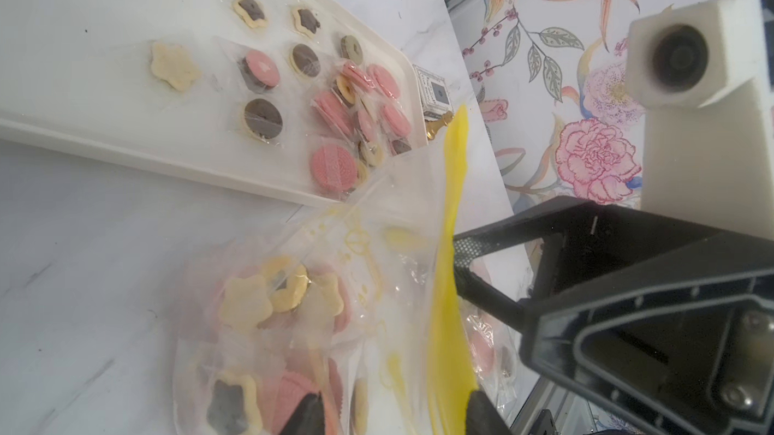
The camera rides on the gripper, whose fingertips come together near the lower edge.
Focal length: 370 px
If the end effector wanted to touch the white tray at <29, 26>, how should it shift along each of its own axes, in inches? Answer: left: 7.7, then up: 3.1, then forward: 5.9
